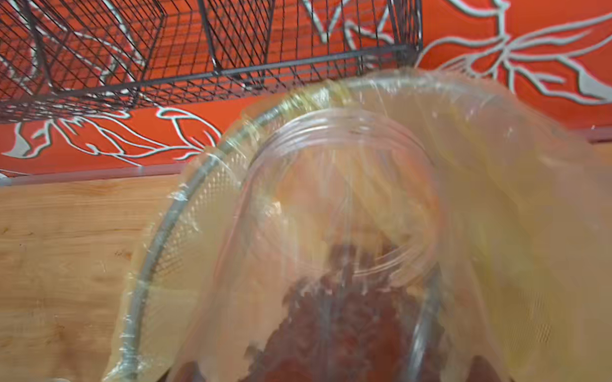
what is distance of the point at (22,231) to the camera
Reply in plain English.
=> In camera coordinates, the point at (22,231) has a depth of 63.8 cm.
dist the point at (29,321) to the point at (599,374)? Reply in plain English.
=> The point at (29,321) and the point at (599,374) sit about 69.3 cm from each other.
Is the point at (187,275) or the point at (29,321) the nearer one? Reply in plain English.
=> When the point at (187,275) and the point at (29,321) are compared by distance to the camera, the closer is the point at (187,275).
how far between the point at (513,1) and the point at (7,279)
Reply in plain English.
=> The point at (513,1) and the point at (7,279) are 82.0 cm apart.
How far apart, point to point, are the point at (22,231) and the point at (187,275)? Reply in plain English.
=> The vector from the point at (22,231) to the point at (187,275) has a length of 61.0 cm.
